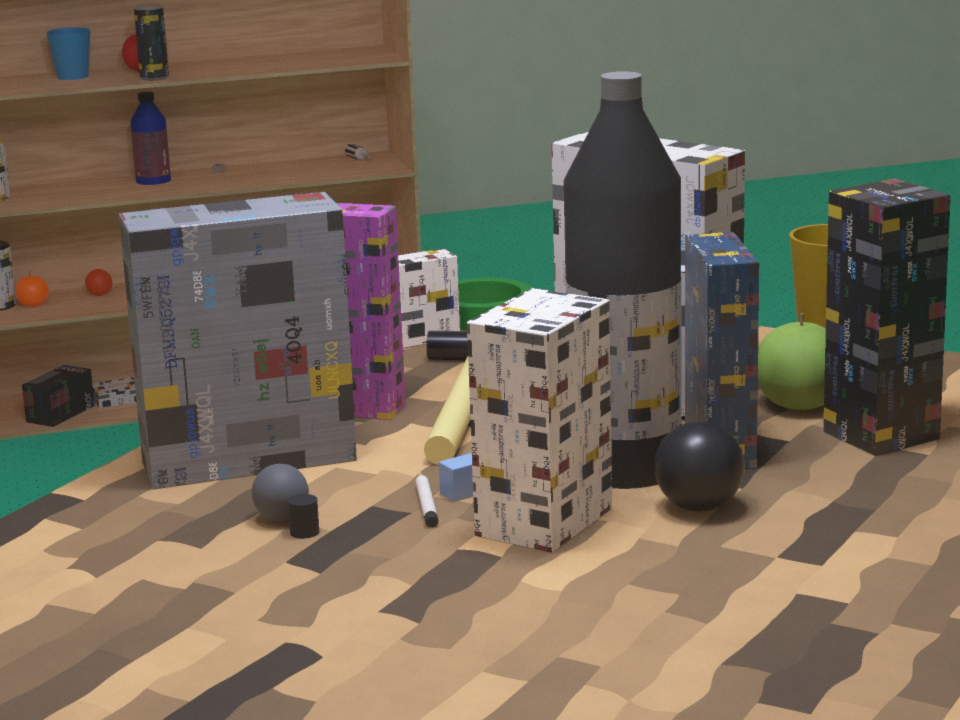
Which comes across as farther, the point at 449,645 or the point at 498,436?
the point at 498,436

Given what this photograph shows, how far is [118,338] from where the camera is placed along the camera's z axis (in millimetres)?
3941

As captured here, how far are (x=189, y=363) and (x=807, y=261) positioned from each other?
568 millimetres

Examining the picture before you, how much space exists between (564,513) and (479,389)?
0.357ft

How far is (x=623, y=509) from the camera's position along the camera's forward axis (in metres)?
1.49

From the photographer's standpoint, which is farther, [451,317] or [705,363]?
[451,317]

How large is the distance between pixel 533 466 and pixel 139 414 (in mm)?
359

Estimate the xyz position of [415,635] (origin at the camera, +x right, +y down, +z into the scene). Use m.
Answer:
(-0.042, 0.180, 1.303)

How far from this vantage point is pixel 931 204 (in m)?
1.53

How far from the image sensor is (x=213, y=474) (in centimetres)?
156.7

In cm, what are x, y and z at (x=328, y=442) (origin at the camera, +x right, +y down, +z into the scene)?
(-12.1, 6.6, 158.8)

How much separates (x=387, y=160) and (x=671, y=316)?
2.45 m

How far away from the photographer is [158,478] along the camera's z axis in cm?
155.5

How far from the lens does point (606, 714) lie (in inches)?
47.04

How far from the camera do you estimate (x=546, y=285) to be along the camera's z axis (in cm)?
455.4

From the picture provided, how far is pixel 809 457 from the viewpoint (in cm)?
157.4

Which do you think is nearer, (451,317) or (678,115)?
(451,317)
